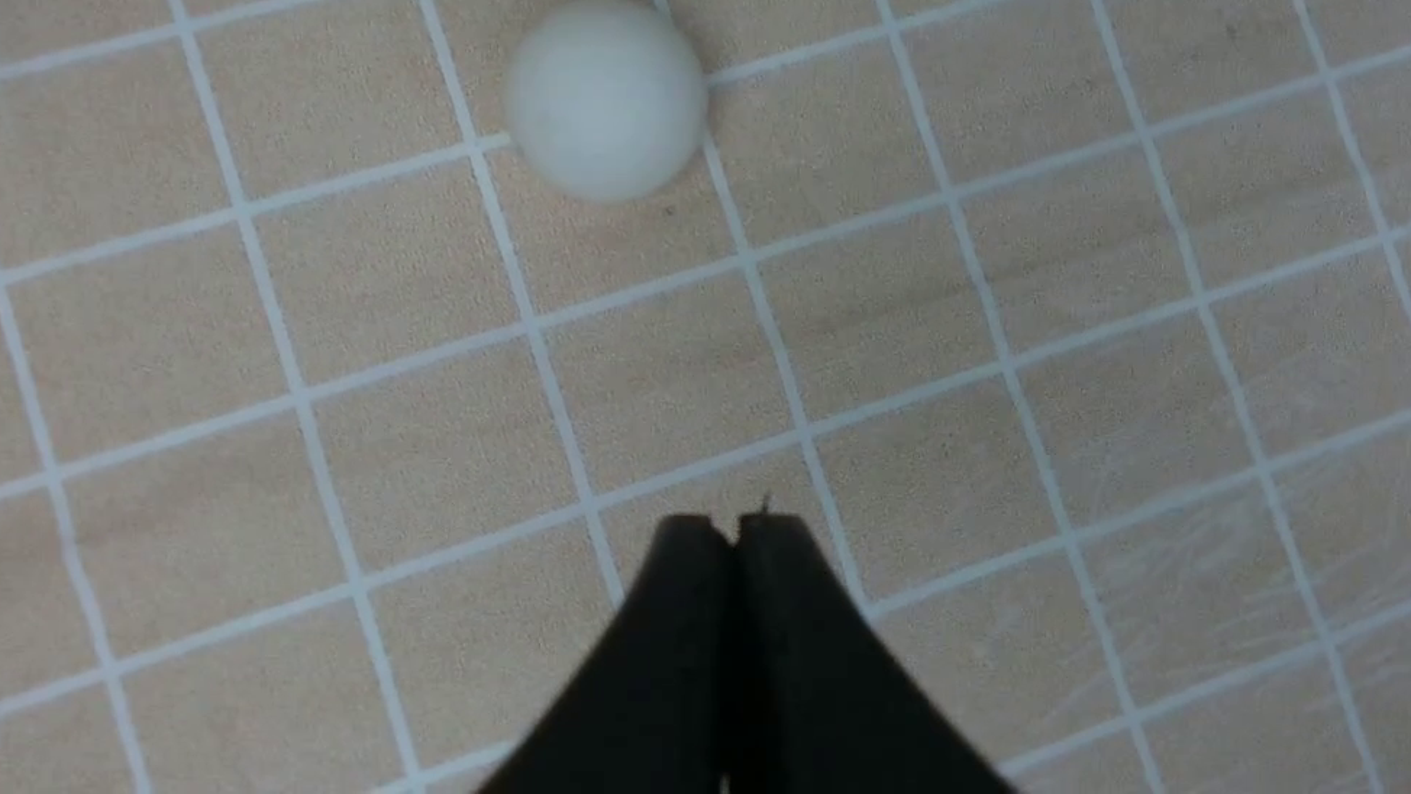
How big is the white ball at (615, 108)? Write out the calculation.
Real size ≈ 3.9 cm
Opposite edges: (536, 28), (679, 172)
Size in the image = √((679 - 536)² + (172 - 28)²) = 203 px
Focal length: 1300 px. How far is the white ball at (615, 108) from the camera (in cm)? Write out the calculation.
Distance = focal length × real size / size in the image = 1300 × 3.9 / 203 = 25.0 cm
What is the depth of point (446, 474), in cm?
26.4
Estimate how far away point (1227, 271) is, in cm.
29.5
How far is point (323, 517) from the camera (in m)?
0.259
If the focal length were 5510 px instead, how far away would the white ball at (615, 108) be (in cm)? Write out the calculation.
Distance = focal length × real size / size in the image = 5510 × 3.9 / 203 = 105.9 cm
